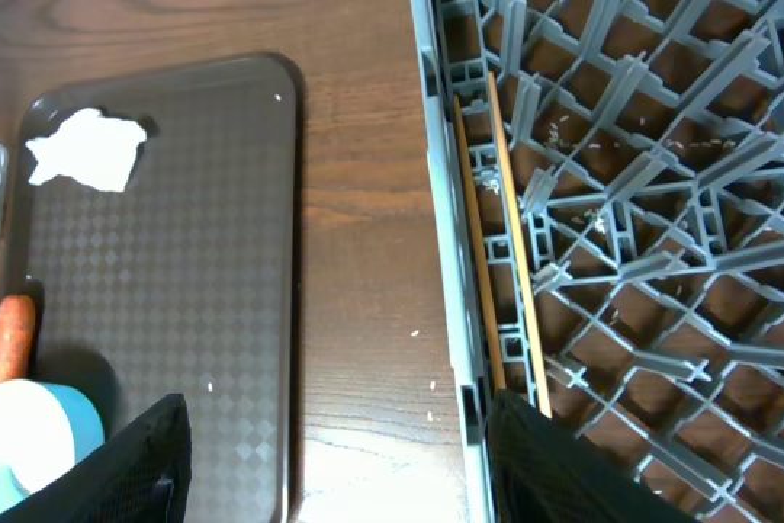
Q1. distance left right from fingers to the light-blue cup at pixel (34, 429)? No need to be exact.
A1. Left: 0.28 meters

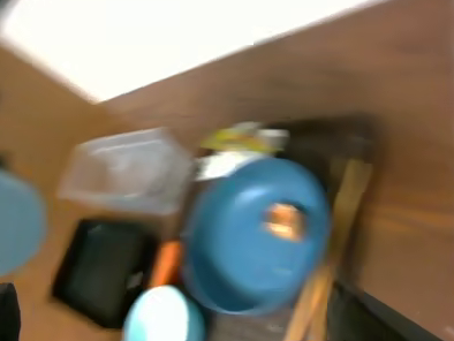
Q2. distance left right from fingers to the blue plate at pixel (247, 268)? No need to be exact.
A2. Right: 0.09 meters

